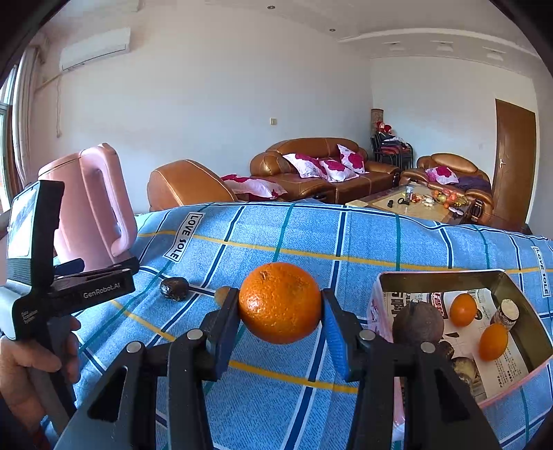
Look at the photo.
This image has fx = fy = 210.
Q: Width across the large orange at 279,299, please.
A: 4.1 cm
Q: Measure how far the large orange at 279,299 and the pink container at 96,230 are from each other.
A: 30.6 cm
Q: Compute the depth of the pink container at 96,230 in camera coordinates.
A: 23.1 cm
